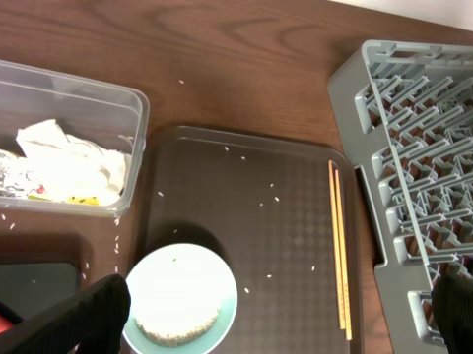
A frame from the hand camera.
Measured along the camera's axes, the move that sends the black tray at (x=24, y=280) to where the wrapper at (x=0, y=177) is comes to 32 mm to the left, 109 mm up and 8 mm forward.
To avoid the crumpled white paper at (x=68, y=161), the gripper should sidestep right.
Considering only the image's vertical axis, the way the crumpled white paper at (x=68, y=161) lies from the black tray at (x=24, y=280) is up.
